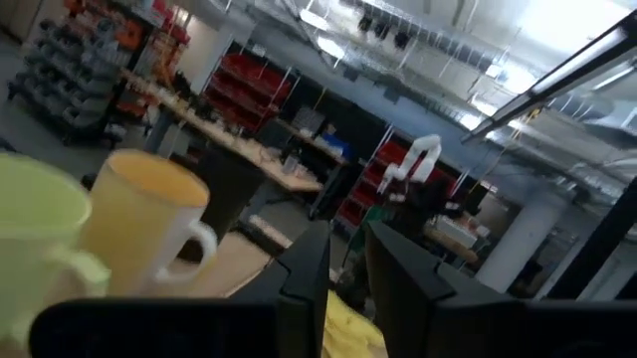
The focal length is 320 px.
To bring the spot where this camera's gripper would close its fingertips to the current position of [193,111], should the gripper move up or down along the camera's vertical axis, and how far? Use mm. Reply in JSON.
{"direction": "up", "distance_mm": 609}

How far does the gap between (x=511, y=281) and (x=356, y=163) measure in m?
2.910

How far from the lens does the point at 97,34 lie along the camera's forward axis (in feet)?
9.604

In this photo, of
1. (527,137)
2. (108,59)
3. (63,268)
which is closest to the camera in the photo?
(63,268)

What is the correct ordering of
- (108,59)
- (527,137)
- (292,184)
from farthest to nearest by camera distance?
1. (527,137)
2. (108,59)
3. (292,184)

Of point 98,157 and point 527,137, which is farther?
point 527,137

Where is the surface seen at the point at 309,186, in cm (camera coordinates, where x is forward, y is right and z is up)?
(251.9, -9.2, -3.3)

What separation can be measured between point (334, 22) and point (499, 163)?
3.186 metres

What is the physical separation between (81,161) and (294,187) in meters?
2.212

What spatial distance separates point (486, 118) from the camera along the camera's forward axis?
172.21 inches

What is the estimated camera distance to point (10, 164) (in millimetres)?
204

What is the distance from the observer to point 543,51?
318.1 cm

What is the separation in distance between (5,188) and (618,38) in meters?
2.509

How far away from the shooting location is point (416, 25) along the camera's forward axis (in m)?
3.628

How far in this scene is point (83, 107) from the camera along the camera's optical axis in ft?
10.107

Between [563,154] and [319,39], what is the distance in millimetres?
3822

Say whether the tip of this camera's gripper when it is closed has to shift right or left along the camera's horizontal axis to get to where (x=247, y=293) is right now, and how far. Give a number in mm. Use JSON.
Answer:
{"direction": "left", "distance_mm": 24}

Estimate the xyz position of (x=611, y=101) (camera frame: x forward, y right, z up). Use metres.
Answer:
(3.293, 3.004, 0.830)

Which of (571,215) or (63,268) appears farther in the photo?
(571,215)

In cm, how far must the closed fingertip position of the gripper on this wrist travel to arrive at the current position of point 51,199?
22.0

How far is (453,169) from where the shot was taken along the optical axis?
483.5 cm

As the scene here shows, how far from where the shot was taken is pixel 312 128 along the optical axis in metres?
4.960

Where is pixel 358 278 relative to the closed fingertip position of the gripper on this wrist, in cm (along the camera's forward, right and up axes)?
(71.8, 8.7, -23.0)

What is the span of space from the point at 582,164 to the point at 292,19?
179.25 inches

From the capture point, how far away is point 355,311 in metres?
0.818

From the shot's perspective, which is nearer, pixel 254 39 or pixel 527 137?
pixel 527 137

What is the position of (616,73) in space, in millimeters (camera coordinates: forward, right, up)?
(3082, 2857, 1055)
